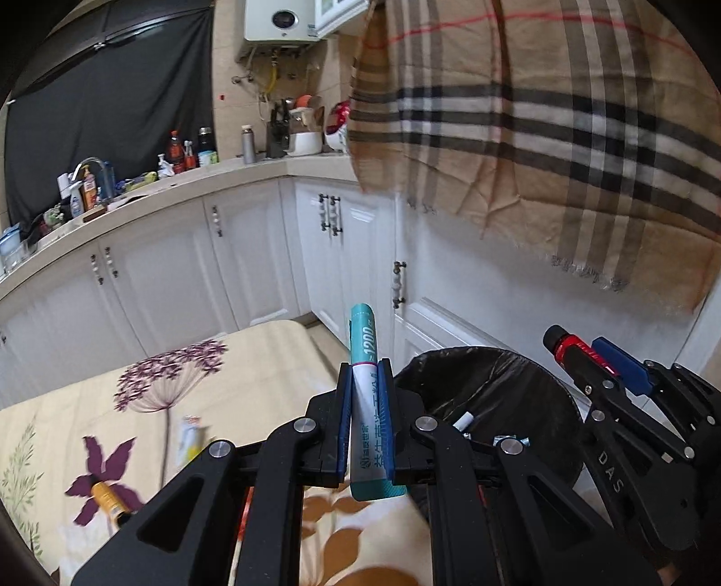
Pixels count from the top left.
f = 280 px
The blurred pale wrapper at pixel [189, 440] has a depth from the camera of 17.8 cm.
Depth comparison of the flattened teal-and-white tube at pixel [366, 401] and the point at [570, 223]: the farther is the point at [570, 223].
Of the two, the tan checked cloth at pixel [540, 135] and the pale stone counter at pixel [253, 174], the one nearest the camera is the tan checked cloth.
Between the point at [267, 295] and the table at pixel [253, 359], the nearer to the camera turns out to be the table at pixel [253, 359].
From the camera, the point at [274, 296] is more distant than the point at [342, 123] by 30.6 cm.
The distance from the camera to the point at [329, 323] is 115.0 cm.
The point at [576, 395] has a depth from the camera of 33.6 cm.
